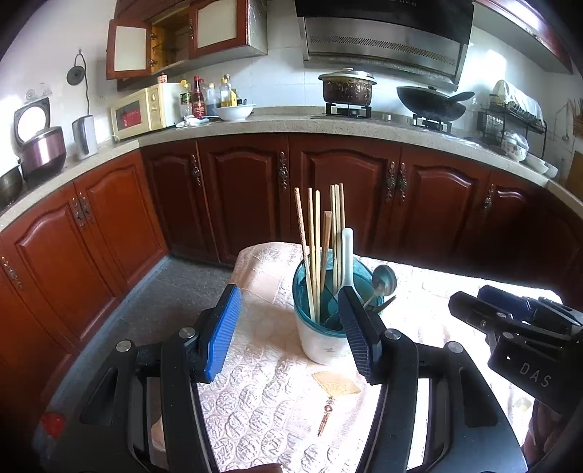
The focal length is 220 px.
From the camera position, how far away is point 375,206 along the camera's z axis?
800 millimetres

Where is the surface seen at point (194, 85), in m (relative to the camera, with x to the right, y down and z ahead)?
(-0.521, -0.843, 0.951)

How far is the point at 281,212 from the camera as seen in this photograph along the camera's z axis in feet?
3.025

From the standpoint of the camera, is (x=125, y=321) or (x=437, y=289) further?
(x=125, y=321)

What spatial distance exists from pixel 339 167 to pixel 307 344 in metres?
0.639

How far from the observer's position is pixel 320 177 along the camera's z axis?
798 millimetres

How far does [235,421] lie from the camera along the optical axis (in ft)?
0.719

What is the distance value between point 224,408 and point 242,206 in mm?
816

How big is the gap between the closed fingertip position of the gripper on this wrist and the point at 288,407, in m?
0.225

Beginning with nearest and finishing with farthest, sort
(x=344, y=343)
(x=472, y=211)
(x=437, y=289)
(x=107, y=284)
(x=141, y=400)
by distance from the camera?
(x=141, y=400) → (x=344, y=343) → (x=437, y=289) → (x=472, y=211) → (x=107, y=284)

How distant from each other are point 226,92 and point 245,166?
54.2cm

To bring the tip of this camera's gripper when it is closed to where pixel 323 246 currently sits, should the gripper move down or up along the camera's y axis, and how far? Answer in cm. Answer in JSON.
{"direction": "up", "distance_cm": 2.4}

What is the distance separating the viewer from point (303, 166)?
78.8 centimetres

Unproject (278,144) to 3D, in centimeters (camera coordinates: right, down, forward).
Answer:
(-3.5, -34.0, 76.4)

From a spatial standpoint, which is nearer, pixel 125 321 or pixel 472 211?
pixel 472 211

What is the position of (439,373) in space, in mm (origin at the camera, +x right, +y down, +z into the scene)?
(58, 52, 60)

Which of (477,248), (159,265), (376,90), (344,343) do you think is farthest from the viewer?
(159,265)

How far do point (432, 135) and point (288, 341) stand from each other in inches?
29.10

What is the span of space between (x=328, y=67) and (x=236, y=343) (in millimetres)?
1333

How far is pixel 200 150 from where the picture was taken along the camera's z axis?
847mm

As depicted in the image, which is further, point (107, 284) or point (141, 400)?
point (107, 284)

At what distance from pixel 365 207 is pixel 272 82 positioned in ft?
3.089

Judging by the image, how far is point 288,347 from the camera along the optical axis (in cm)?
32.8

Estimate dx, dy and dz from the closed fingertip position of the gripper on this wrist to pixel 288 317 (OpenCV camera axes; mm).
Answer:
(1, 102, 241)

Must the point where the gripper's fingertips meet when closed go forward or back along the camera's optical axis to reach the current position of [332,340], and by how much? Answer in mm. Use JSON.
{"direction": "forward", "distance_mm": 105}

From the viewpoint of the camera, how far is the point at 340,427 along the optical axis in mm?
211

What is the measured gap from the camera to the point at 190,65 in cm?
98.1
